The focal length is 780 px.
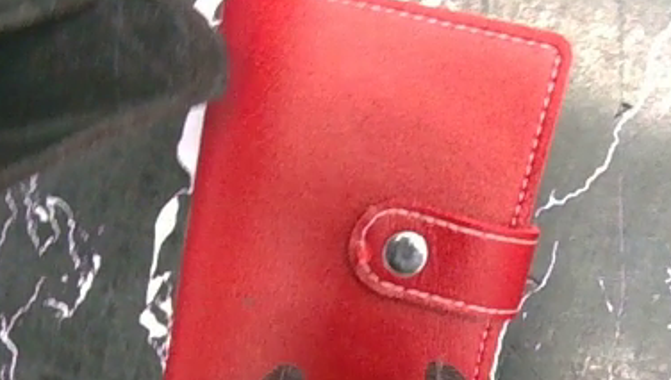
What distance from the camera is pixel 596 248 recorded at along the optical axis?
183 mm

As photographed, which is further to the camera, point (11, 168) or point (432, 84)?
point (432, 84)

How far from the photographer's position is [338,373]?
17.7 centimetres

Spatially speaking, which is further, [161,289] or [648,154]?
[161,289]

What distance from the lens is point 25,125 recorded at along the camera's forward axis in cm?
12.8

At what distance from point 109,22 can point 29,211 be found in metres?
0.093

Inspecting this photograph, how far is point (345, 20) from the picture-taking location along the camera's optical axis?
170mm

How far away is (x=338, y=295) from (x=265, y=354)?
0.90 inches

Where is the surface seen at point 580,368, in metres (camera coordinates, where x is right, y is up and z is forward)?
(0.062, -0.044, 0.186)

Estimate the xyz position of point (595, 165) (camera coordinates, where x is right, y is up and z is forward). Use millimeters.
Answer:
(62, 6, 182)

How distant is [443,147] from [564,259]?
4.5cm

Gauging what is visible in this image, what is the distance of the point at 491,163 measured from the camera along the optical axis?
0.167 meters

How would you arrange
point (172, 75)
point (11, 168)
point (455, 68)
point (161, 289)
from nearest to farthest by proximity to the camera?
point (11, 168), point (172, 75), point (455, 68), point (161, 289)

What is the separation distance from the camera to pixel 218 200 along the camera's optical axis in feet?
0.589

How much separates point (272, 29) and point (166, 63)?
35 millimetres

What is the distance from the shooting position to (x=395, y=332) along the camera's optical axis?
0.570 feet

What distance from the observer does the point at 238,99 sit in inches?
6.95

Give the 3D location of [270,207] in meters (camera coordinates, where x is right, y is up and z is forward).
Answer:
(-0.014, -0.004, 0.177)

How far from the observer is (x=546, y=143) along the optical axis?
165 millimetres

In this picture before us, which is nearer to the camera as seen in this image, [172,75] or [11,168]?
[11,168]

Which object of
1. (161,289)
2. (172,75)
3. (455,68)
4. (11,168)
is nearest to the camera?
(11,168)

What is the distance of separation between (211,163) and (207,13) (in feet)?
0.130
